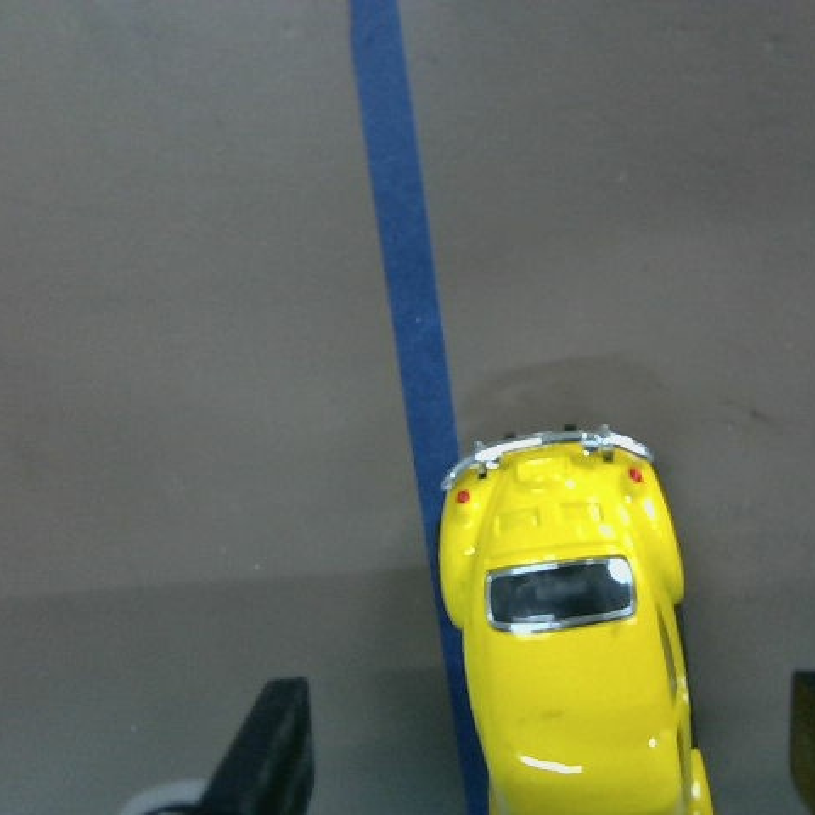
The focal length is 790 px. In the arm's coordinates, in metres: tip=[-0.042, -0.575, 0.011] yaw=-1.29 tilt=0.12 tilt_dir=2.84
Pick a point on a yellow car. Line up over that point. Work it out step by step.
Yellow car: at (561, 569)
Where the gripper would land: (545, 691)
Offset right in the picture ≈ 0.003 m
Offset up in the picture ≈ 0.035 m
Picture right, in the arm's axes = (cos(yaw), sin(yaw)) = (cos(-1.29), sin(-1.29)) = (0.277, -0.961)
Picture up, in the arm's axes = (-sin(yaw), cos(yaw)) = (0.961, 0.277)
Move = offset right · picture right + offset up · picture up = 0.003 · (0.277, -0.961) + 0.035 · (0.961, 0.277) = (0.034, 0.007) m
Target = tip + move = (-0.042, -0.575) + (0.034, 0.007) = (-0.008, -0.568) m
Distance to move = √(0.034² + 0.007²) = 0.035 m
Lined up before moving (within 0.02 m)? 0.035 ≥ 0.02, so no
